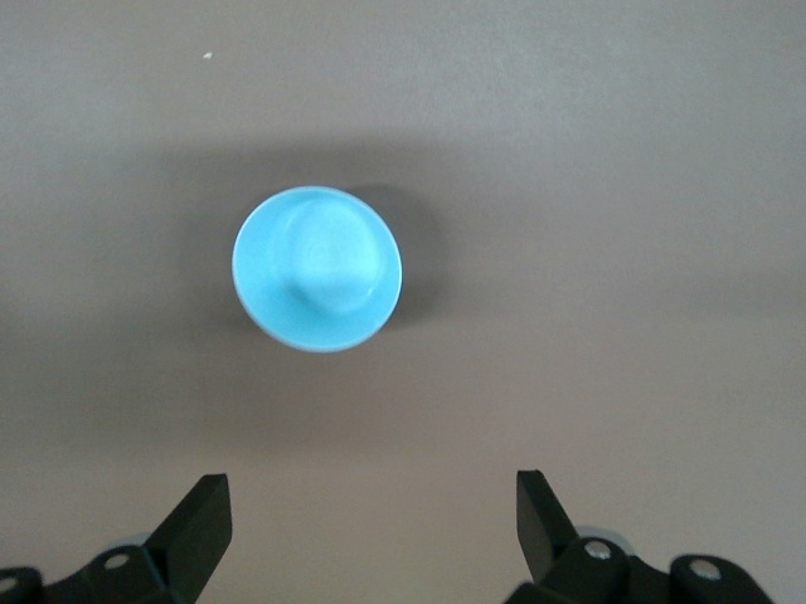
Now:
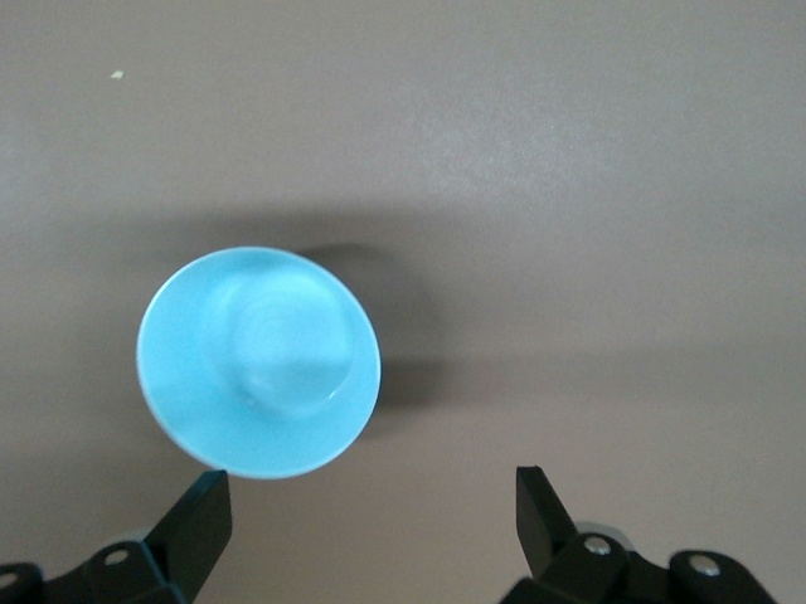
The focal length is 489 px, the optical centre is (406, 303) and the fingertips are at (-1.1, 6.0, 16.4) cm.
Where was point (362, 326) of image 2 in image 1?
[388, 243]
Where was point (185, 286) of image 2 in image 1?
[263, 215]
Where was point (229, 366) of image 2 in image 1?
[290, 274]
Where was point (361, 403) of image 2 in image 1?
[385, 302]
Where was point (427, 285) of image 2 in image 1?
[438, 210]
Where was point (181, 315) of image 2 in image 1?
[259, 237]
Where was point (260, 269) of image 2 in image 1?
[312, 203]
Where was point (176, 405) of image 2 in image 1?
[257, 298]
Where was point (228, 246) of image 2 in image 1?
[288, 185]
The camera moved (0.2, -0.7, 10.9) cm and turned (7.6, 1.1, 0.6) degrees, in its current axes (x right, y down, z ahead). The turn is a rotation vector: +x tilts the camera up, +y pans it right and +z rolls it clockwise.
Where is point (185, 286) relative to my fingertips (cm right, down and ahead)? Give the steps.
Match in image 1: (263, 215)
Lens distortion: small
With the camera's turn undone = (263, 215) rotated by (-7.6, -1.1, -0.6) degrees = (254, 282)
Shift in x = 254 - 185 = 69 px
Pixels from centre = 254 - 406 = -152 px
Depth = (focal length * move right - pixels from centre * move ahead) / shift = (489 * 0.2 - (-152) * 10.9) / 69 = (97.8 - (-1656.8)) / 69 = 1754.6 / 69 = 25.4 cm
Right of the camera = (x - centre x) * depth / focal length = (185 - 406) * 25.4 / 489 = -11.5 cm
Down from the camera = (y - centre y) * depth / focal length = (286 - 303) * 25.4 / 489 = -0.9 cm
From the fingertips = (right, down, depth) - fingertips = (-11.5, -0.9, 25.4) - (-1.1, 6.0, 16.4) = (-10.4, -6.9, 9.0) cm
Between the fingers? no
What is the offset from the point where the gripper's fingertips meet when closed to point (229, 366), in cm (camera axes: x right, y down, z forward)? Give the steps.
Match in image 1: (290, 274)
Lens distortion: small
With the camera's turn undone = (290, 274) rotated by (-7.6, -1.1, -0.6) degrees = (280, 340)
Shift in x = 280 - 229 = 51 px
Pixels from centre = 280 - 406 = -126 px
Depth = (focal length * move right - pixels from centre * move ahead) / shift = (489 * 0.2 - (-126) * 10.9) / 51 = (97.8 - (-1373.4)) / 51 = 1471.2 / 51 = 28.8 cm
Right of the camera = (x - centre x) * depth / focal length = (229 - 406) * 28.8 / 489 = -10.4 cm
Down from the camera = (y - centre y) * depth / focal length = (366 - 303) * 28.8 / 489 = 3.7 cm
From the fingertips = (right, down, depth) - fingertips = (-10.4, 3.7, 28.8) - (-1.1, 6.0, 16.4) = (-9.3, -2.3, 12.4) cm
Between the fingers? no
